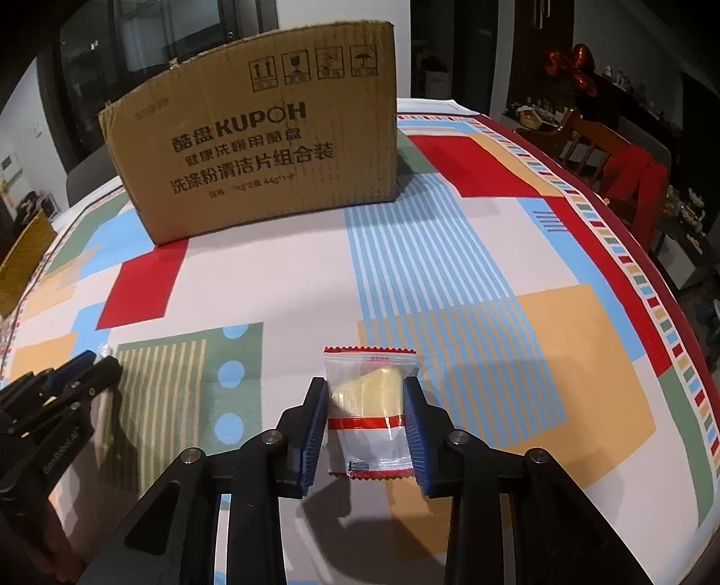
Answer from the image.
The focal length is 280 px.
Compared with the spot at (290, 471), the spot at (299, 209) is farther from the lens by 149 mm.
Compared with the spot at (537, 331), the spot at (270, 173) is farther from the lens by 36 mm.
Compared with the spot at (529, 103), the spot at (428, 83) is farther from the lens by 837 mm.
The spot at (537, 331) and the spot at (290, 471) sit about 152 mm from each other.
The depth at the spot at (381, 448) is 107 mm.
The estimated distance from the spot at (381, 448) to the spot at (299, 209) is 185 mm.
